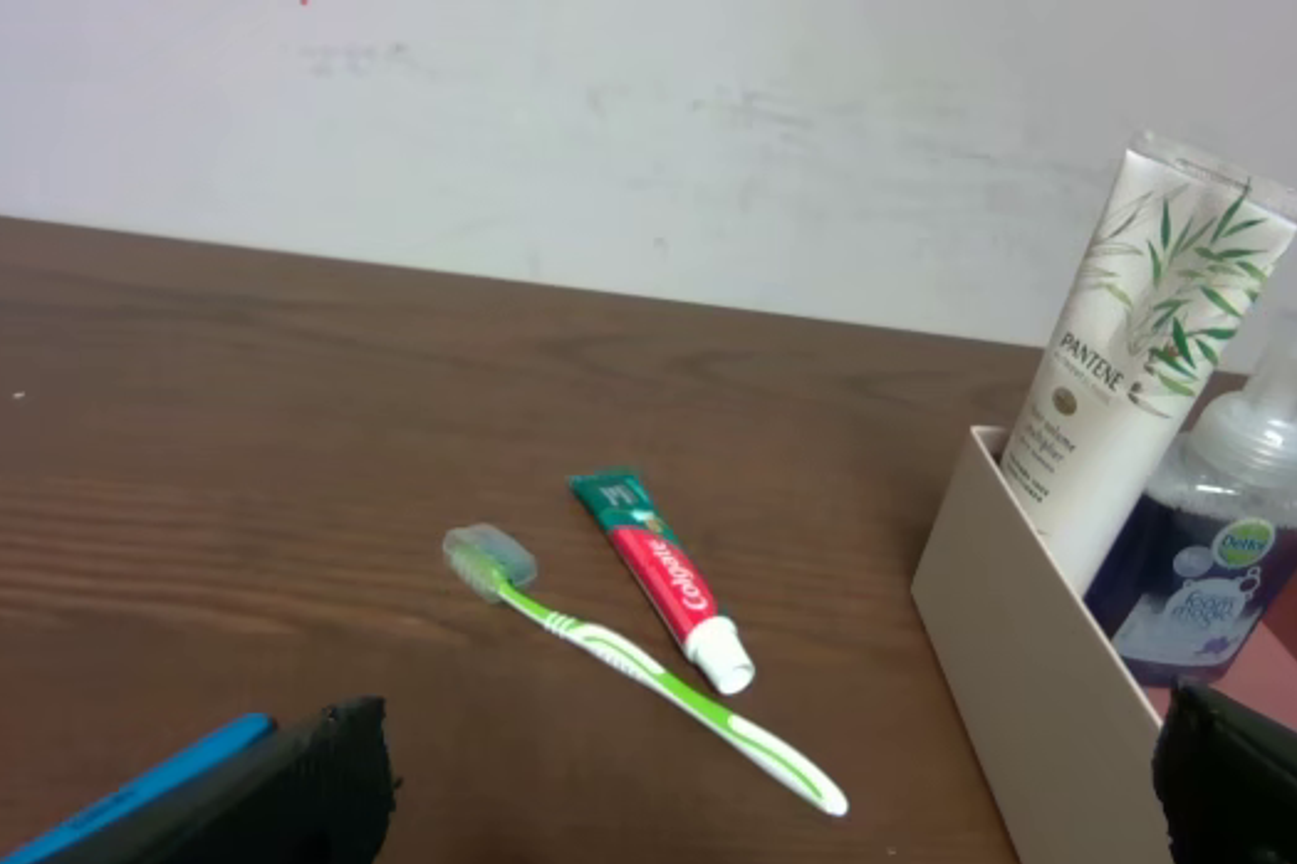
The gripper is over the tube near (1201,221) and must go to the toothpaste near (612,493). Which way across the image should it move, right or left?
Left

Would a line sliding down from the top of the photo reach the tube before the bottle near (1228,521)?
Yes

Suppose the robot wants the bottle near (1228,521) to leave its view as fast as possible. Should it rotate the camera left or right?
Left

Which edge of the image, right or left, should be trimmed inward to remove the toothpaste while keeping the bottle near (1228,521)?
Left

